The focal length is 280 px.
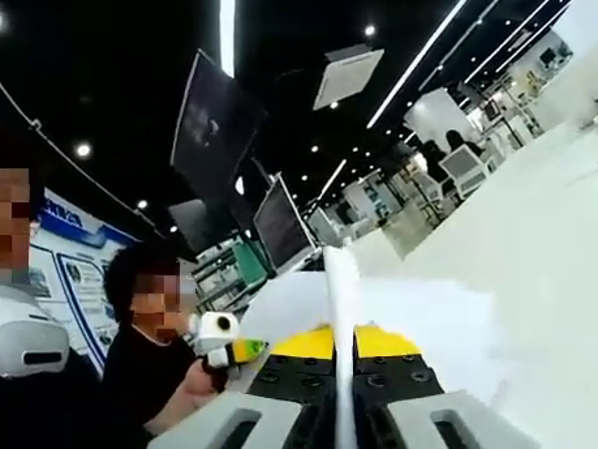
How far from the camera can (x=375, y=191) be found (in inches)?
200.46

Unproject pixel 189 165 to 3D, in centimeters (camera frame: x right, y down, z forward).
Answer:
(-46.1, -23.4, 106.1)

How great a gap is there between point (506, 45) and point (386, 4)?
438.6cm

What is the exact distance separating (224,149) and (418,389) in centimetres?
90.6

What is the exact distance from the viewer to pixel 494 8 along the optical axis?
9.273ft

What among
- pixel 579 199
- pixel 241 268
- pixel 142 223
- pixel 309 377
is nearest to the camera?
pixel 309 377

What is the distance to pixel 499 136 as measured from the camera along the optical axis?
2.661m

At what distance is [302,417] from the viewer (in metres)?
0.056

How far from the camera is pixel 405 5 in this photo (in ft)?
8.094

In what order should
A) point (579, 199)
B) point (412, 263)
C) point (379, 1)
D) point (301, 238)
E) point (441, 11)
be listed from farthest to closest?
1. point (441, 11)
2. point (379, 1)
3. point (301, 238)
4. point (412, 263)
5. point (579, 199)

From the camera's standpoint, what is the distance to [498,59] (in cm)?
430.4

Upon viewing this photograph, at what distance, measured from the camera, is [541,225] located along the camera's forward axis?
10.00 inches

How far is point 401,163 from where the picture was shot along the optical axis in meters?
4.619

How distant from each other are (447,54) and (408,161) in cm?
241.2

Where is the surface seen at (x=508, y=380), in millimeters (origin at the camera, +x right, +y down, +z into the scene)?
(133, 110, 121)

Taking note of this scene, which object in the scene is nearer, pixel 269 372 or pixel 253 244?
pixel 269 372

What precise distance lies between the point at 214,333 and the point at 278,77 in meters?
3.264

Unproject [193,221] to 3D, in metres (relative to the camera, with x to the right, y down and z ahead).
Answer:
(-0.676, -0.011, 1.662)

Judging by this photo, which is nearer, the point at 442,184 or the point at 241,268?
the point at 241,268

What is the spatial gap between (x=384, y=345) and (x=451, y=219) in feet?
2.227

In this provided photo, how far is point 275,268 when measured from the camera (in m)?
1.047

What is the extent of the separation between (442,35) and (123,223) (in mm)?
5935

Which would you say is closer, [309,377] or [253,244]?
[309,377]
